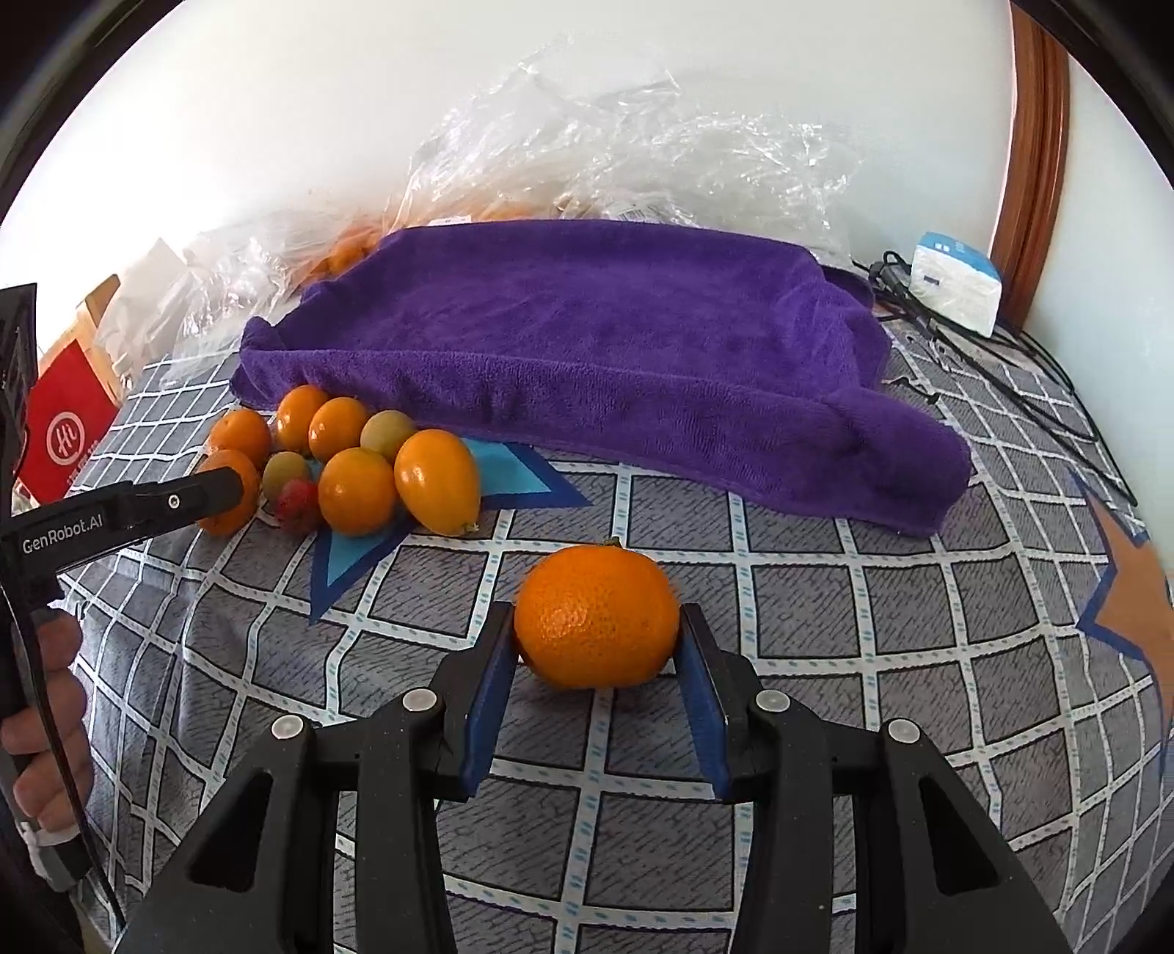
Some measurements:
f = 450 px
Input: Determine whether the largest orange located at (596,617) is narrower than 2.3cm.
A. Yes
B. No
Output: B. No
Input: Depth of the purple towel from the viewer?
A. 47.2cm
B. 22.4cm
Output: B. 22.4cm
